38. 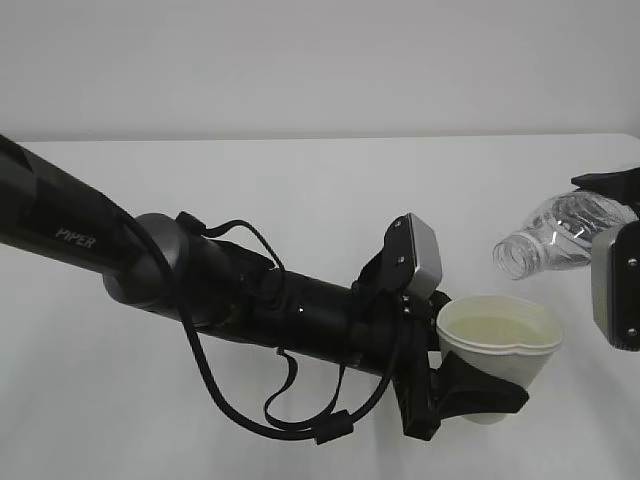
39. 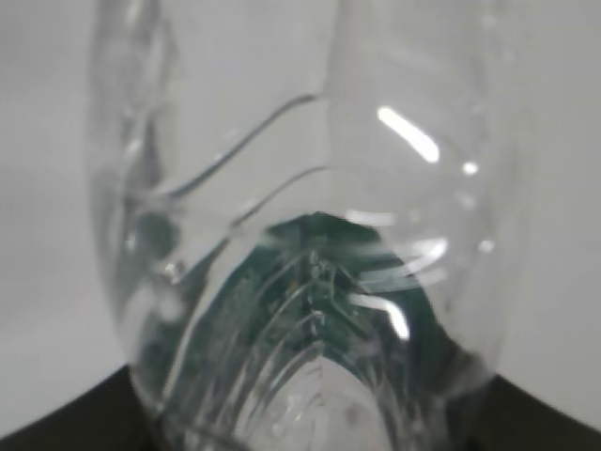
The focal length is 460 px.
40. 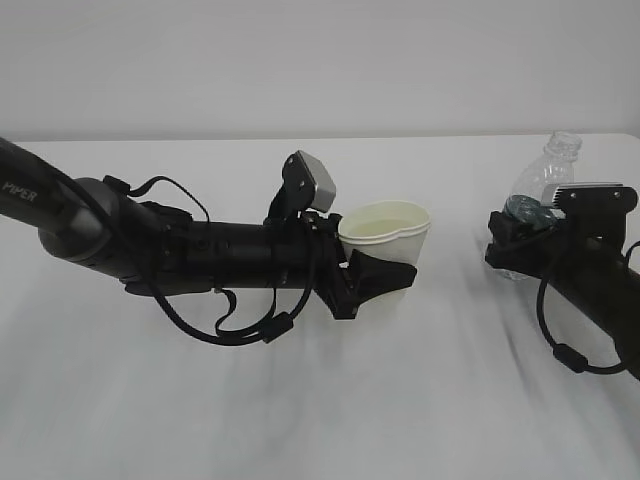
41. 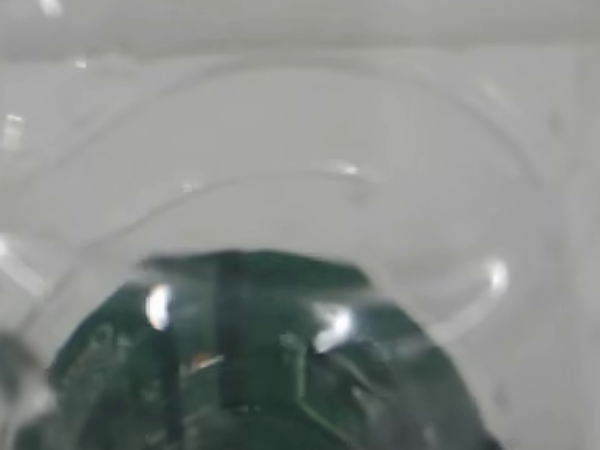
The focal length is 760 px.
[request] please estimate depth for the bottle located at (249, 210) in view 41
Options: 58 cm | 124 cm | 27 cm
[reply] 27 cm
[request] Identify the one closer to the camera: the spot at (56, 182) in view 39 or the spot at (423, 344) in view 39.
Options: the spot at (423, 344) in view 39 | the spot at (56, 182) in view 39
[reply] the spot at (423, 344) in view 39
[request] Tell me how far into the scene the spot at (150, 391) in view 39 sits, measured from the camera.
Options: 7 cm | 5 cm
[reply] 7 cm
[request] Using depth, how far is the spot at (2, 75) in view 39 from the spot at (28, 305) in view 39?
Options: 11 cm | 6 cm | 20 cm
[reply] 11 cm
